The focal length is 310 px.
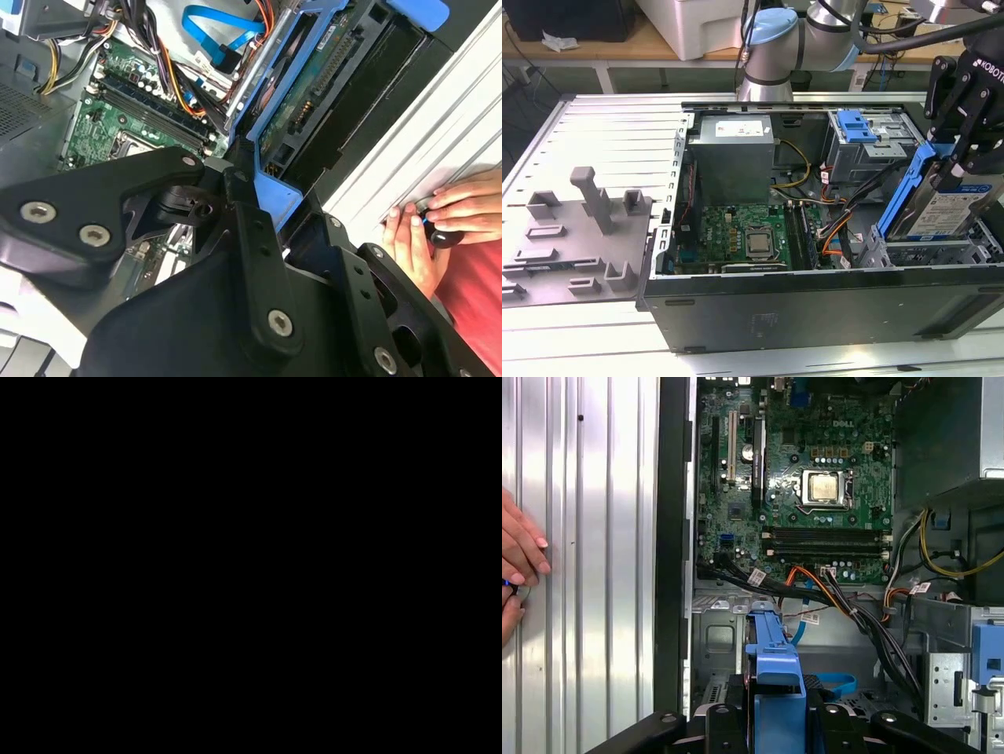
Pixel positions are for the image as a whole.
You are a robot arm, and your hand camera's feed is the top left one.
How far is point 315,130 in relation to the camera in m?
0.126

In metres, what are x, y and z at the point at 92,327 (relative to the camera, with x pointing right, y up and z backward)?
(-0.032, -0.028, -0.062)

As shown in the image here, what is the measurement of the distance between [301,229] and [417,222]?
0.366m

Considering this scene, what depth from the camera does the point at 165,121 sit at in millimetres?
380

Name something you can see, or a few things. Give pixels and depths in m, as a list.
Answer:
- ribbed table (439,133): 0.412 m

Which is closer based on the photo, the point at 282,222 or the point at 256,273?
the point at 256,273

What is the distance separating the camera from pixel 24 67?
14.33 inches

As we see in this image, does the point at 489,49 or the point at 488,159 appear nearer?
the point at 489,49

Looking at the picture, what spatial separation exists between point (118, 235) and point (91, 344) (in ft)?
0.077

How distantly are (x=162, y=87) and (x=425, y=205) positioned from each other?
15.62 inches

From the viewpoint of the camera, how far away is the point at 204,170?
4.69 inches

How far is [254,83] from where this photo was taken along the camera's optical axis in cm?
22.4

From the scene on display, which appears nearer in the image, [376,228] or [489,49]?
[489,49]

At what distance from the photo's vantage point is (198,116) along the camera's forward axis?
371mm

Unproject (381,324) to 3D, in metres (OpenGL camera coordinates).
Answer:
(0.034, -0.035, -0.079)

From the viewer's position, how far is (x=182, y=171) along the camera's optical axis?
0.345 feet

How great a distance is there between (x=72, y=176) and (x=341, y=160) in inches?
7.74

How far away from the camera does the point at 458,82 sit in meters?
0.378
